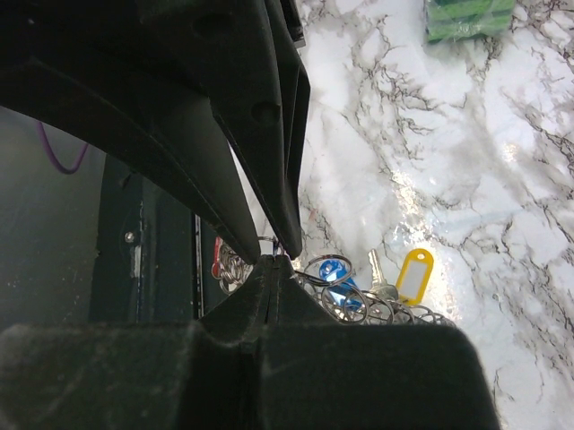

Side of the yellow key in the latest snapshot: right.
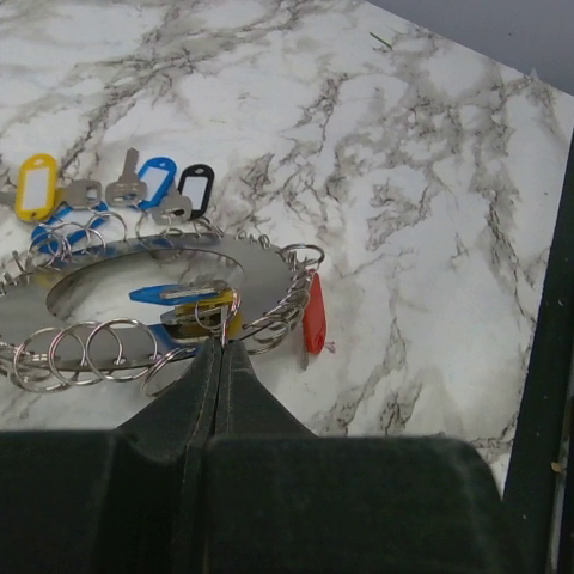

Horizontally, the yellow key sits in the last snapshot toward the left.
